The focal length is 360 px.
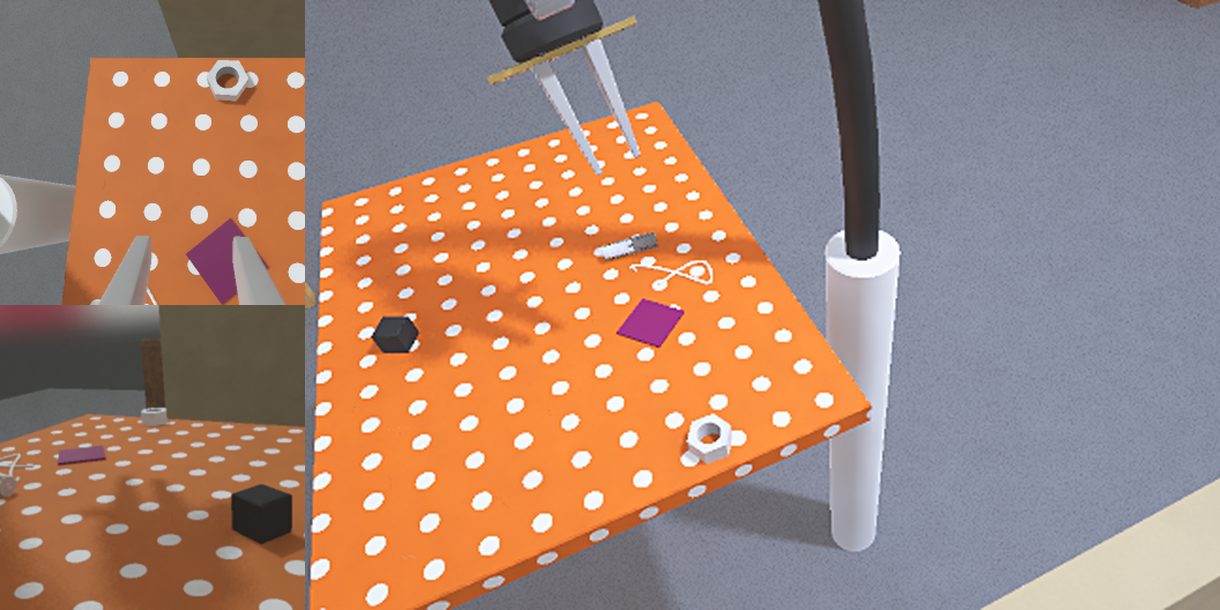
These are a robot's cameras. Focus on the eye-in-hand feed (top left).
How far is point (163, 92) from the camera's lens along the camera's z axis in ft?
1.32

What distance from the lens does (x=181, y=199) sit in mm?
380

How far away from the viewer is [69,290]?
15.40 inches

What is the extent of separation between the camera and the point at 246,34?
922 mm

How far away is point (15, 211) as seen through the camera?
0.40 m
